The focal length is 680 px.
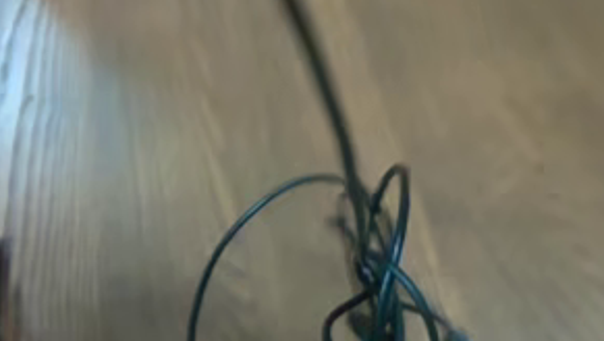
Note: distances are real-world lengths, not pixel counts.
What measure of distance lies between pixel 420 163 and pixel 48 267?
13.35 inches

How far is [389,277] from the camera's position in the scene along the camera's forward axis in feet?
1.80

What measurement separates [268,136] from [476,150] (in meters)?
0.20

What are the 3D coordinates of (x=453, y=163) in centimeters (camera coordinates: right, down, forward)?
(14.4, -0.7, 62.2)

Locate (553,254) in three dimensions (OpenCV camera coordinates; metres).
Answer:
(0.215, 0.072, 0.553)

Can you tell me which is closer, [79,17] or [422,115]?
[422,115]

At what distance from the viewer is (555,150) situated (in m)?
0.61

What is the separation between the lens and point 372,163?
635 millimetres

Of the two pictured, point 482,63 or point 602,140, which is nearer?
point 602,140

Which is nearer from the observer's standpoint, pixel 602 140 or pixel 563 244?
pixel 563 244

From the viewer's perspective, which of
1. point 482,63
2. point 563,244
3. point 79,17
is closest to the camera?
point 563,244

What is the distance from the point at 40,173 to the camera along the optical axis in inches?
26.84

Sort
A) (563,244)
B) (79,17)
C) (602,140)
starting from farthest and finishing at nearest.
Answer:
(79,17) > (602,140) > (563,244)

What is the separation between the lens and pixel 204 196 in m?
0.64

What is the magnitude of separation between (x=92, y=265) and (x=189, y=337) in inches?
4.62

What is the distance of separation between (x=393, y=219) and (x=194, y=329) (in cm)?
19.0

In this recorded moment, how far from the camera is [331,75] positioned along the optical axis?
0.71m

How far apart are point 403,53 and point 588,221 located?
26.8cm

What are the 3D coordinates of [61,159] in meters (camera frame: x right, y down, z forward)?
(-0.227, -0.011, 0.689)

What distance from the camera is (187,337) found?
22.05 inches

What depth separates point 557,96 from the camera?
2.144 feet

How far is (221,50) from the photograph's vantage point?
751mm

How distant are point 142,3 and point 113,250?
328 mm
